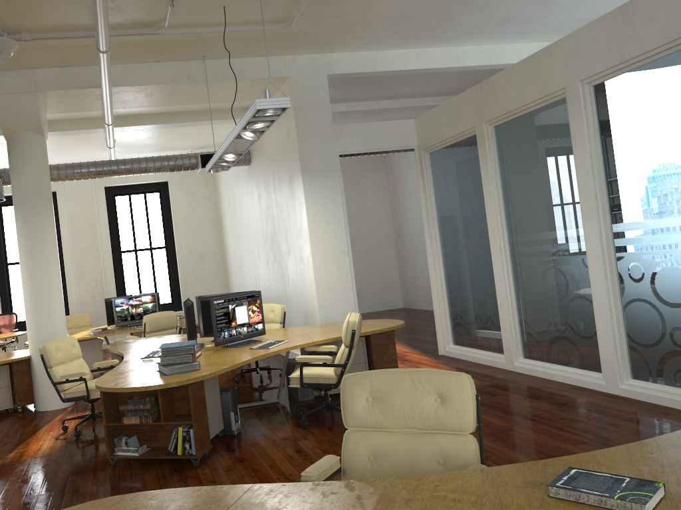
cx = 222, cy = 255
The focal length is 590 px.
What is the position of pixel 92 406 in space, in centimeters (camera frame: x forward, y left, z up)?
(649, 144, -166)

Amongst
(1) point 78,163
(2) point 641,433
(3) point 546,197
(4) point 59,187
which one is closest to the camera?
(2) point 641,433

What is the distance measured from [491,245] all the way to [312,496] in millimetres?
5829

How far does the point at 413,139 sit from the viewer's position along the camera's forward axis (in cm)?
848

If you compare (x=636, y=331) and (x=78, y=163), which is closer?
(x=636, y=331)

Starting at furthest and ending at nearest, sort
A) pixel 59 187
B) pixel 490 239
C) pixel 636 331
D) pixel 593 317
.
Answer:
1. pixel 59 187
2. pixel 490 239
3. pixel 593 317
4. pixel 636 331

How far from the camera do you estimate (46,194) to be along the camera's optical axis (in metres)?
7.93

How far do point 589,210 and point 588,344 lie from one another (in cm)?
135

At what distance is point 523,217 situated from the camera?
259 inches

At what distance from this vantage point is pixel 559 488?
1.86m

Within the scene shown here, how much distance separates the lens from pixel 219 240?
49.1 ft

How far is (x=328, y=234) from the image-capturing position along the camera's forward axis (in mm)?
8199

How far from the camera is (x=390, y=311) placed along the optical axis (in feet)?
50.0

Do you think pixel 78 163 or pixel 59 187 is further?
pixel 59 187

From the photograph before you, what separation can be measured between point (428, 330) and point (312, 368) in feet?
19.8

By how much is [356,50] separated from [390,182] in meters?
7.82

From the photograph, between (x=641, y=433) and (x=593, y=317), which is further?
(x=593, y=317)

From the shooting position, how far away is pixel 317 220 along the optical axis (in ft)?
26.8

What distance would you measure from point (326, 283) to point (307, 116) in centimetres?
234

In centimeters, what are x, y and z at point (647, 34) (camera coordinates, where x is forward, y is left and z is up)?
(477, -344, 179)

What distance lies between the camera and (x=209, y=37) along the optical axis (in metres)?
7.26

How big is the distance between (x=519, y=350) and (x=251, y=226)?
5.75 meters

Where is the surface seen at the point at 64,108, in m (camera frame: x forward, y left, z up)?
(8.47, 2.27, 2.11)
